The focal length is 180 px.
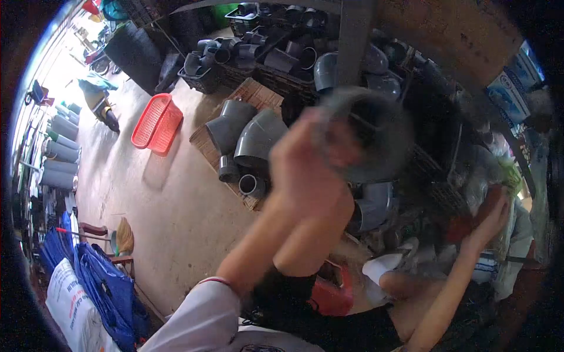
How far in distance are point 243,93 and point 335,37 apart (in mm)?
533

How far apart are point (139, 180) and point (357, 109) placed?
5.402 feet

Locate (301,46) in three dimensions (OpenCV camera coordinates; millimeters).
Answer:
(78, -647, 700)

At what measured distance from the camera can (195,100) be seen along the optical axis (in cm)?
125.9

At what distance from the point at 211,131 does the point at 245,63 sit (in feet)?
1.480

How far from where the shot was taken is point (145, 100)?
4.821ft

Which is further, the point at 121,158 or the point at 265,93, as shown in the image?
the point at 121,158

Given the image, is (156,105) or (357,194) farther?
(156,105)

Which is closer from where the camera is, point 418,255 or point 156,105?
point 418,255

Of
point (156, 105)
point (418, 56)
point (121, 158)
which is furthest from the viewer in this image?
point (121, 158)

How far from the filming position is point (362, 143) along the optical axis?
61.3 centimetres

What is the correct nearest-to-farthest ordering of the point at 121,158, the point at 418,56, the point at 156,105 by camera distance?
the point at 418,56 → the point at 156,105 → the point at 121,158

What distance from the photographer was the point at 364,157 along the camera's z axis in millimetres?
619

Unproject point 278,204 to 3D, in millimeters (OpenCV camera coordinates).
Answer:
(-9, 30, 216)

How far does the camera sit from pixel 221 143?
64.8 cm

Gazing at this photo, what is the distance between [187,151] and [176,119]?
0.266 meters

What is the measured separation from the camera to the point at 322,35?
675 millimetres

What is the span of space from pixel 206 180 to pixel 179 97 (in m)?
0.912

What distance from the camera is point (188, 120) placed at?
1235mm

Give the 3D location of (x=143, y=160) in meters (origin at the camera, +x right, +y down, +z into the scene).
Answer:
(-1.241, -0.164, 1.208)

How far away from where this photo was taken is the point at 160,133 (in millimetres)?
1034

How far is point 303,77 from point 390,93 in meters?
0.386

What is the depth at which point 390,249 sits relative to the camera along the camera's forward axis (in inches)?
24.59
